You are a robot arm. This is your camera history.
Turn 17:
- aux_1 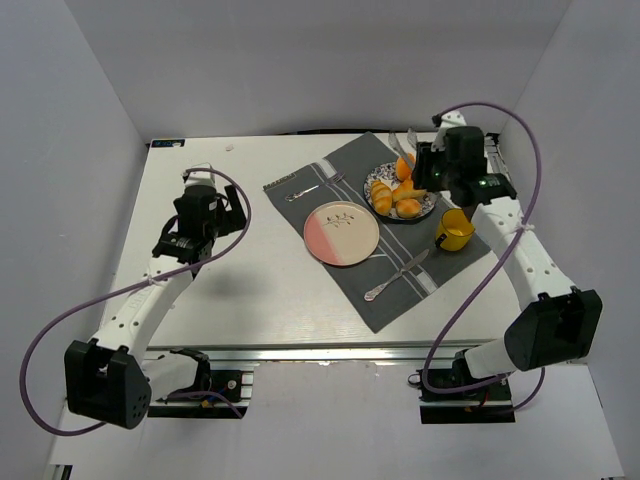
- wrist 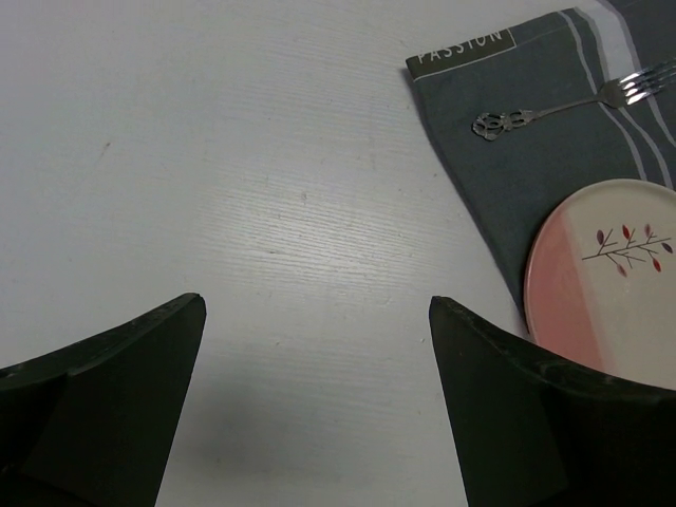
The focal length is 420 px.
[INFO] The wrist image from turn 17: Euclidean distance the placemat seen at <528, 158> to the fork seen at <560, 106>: 6 cm.
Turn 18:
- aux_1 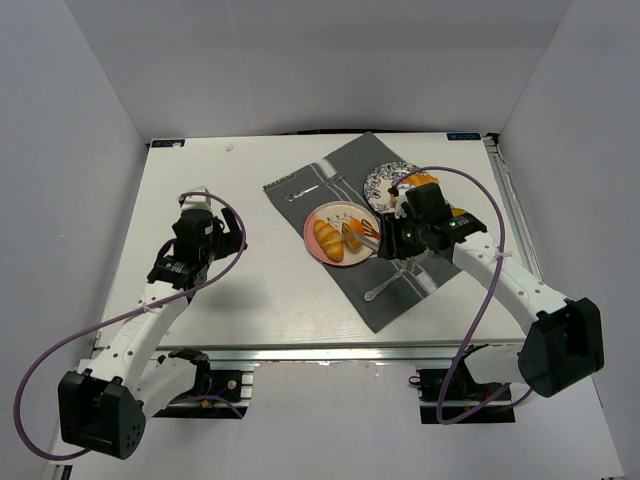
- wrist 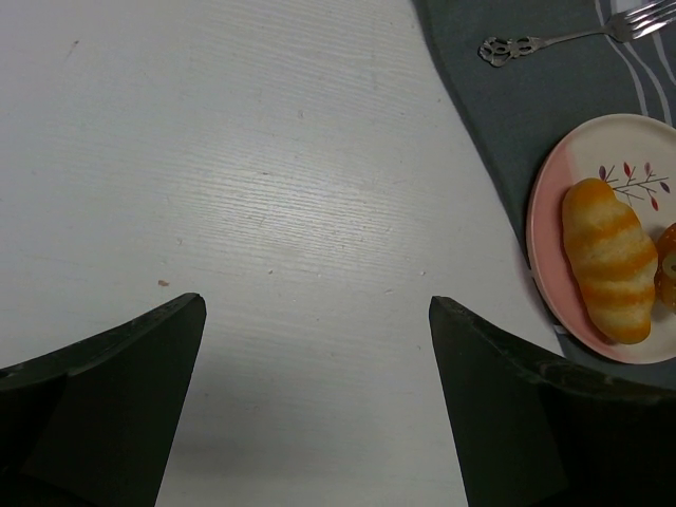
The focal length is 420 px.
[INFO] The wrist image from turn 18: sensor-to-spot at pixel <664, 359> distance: 34 cm.
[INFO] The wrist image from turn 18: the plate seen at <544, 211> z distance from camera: 33 cm.
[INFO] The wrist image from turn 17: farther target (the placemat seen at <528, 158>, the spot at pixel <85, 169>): The placemat seen at <528, 158>.
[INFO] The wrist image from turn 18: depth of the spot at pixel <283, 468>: 28 cm.
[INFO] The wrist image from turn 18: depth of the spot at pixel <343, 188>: 31 cm.
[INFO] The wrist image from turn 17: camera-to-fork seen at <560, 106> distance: 37 cm.
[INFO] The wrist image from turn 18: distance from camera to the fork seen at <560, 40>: 35 cm.
